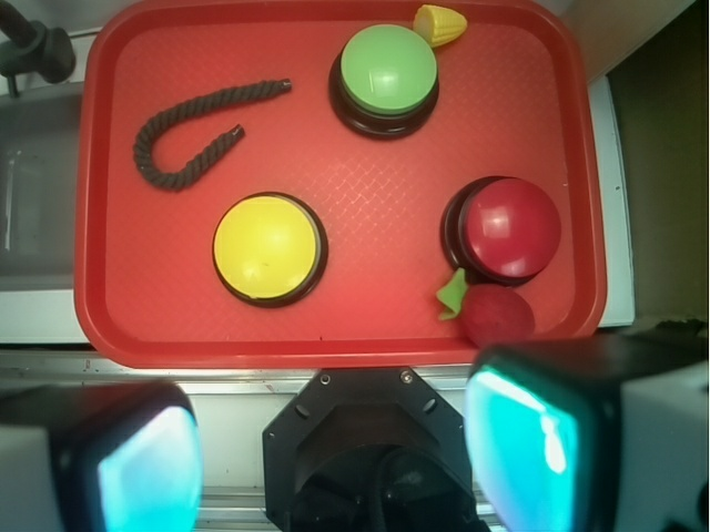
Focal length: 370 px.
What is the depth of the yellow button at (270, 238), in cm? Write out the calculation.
Actual span ≈ 8.0 cm
Edge pixels: (270, 193), (270, 306)
Span in the image = 306 - 193 = 113 px
Depth = focal length × actual span / span in the image = 370 × 8.0 / 113 = 26.2 cm
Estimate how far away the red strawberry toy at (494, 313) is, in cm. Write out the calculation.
Actual span ≈ 4.9 cm
Edge pixels: (461, 320), (529, 306)
Span in the image = √((529 - 461)² + (320 - 306)²) = 69 px
Depth = focal length × actual span / span in the image = 370 × 4.9 / 69 = 26.3 cm
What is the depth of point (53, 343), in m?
0.281
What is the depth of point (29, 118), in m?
0.292
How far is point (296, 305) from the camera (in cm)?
28.3
